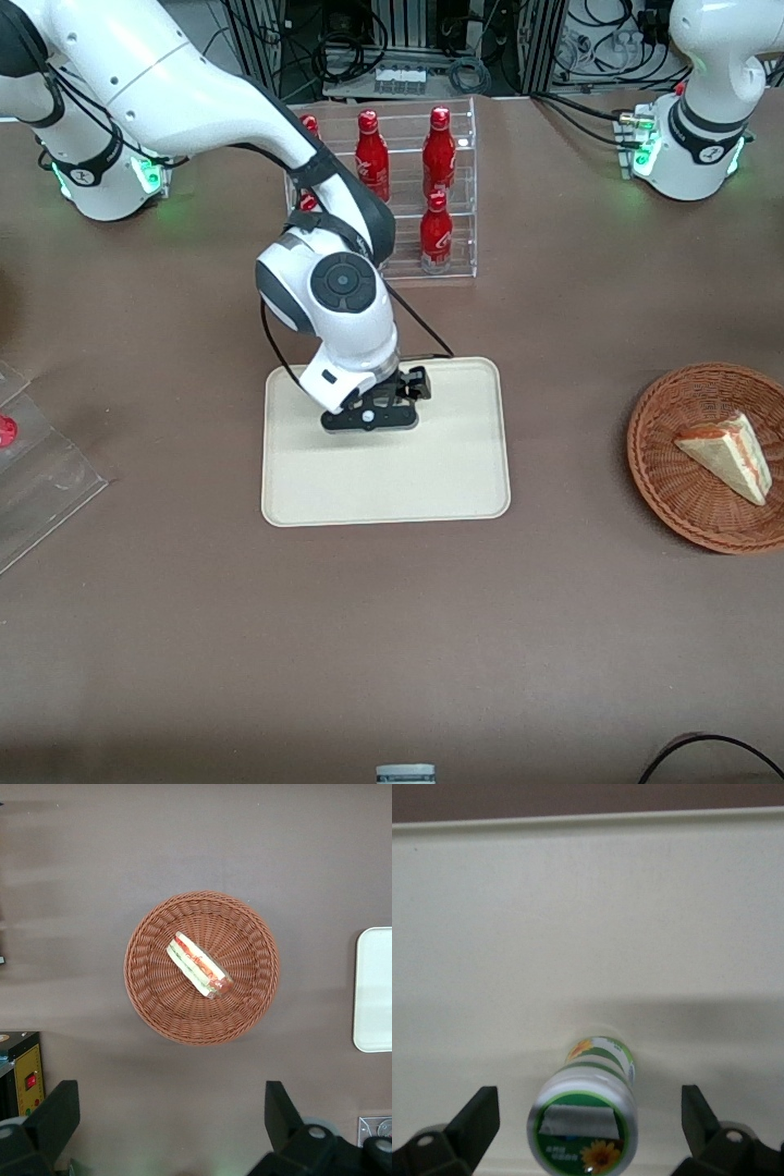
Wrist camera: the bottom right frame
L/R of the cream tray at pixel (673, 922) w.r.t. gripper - Right
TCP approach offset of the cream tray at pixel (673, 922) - 7.5 cm
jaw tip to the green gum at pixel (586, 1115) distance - 1.4 cm
